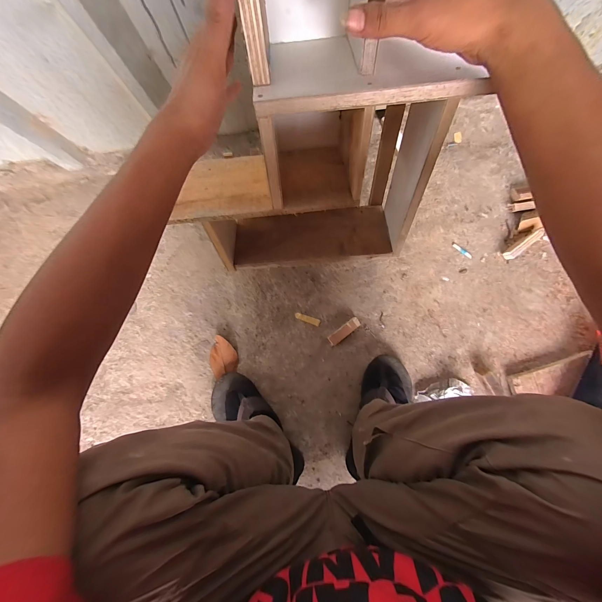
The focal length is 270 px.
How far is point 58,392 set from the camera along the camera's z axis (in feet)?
0.630

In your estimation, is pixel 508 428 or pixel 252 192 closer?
pixel 508 428

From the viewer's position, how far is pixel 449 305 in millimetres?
611

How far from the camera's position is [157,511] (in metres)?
0.207

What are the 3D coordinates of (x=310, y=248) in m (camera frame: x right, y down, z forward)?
(0.018, -0.099, 0.503)

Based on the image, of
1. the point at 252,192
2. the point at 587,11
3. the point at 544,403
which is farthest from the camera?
the point at 587,11

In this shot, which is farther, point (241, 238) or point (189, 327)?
point (189, 327)

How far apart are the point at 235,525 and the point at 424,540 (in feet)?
0.650

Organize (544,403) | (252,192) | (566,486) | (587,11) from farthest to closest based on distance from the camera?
(587,11) > (252,192) > (544,403) > (566,486)

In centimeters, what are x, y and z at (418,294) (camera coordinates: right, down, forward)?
(26.8, -1.6, 61.2)

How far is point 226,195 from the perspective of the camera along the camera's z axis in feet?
1.280

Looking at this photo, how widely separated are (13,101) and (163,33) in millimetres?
296

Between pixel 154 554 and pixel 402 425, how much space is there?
0.305m

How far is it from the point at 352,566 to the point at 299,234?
45.9 cm

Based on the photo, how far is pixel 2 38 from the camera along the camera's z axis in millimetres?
347

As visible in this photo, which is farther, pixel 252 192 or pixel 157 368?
pixel 157 368

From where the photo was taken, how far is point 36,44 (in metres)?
0.360

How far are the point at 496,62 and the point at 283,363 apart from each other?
0.553m

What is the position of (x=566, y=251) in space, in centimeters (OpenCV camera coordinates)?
(23.2, -4.4, 23.5)

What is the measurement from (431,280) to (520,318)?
0.227 m

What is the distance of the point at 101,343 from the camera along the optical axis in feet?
0.761

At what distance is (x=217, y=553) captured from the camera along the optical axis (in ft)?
0.816

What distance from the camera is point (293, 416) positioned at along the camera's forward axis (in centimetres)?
60.7
